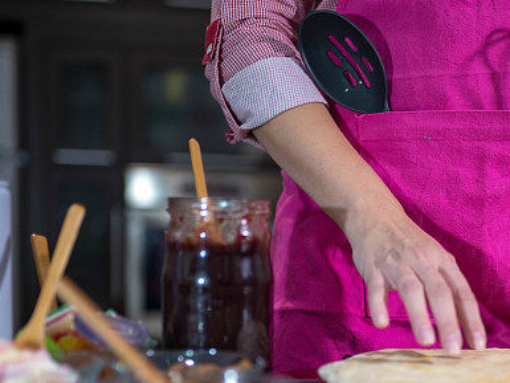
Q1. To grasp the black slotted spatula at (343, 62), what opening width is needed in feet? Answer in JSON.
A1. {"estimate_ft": 0.2}

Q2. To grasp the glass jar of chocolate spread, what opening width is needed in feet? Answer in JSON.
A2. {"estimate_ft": 0.3}

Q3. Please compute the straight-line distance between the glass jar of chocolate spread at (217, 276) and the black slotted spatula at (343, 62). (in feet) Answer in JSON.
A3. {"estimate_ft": 1.1}

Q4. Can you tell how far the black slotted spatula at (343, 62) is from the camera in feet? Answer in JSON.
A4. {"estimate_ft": 4.5}

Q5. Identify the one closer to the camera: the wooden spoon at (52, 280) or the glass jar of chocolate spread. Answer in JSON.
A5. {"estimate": "wooden spoon"}

